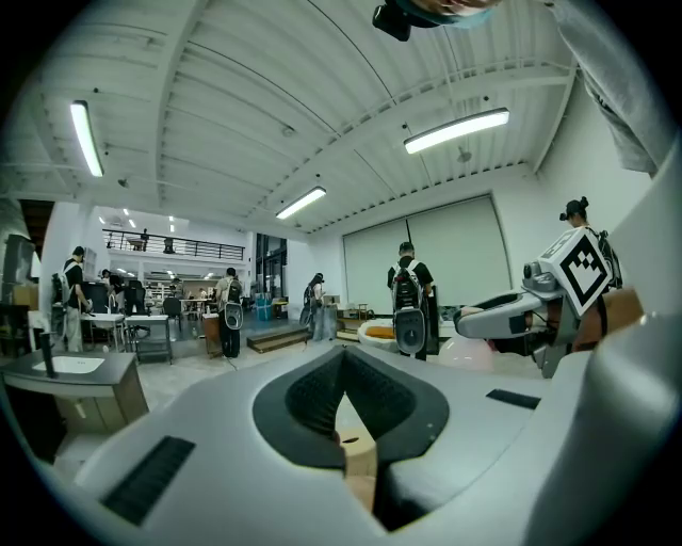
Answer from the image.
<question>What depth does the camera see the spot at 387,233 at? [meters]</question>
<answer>Around 3.804 m.</answer>
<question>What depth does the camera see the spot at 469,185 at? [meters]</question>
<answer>Around 2.428 m.</answer>
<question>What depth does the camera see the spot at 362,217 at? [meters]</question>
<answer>Around 3.940 m.</answer>
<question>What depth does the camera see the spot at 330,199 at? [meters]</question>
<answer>Around 3.317 m.</answer>
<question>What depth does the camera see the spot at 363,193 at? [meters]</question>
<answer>Around 3.136 m.</answer>
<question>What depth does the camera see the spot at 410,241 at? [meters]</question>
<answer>Around 3.439 m.</answer>
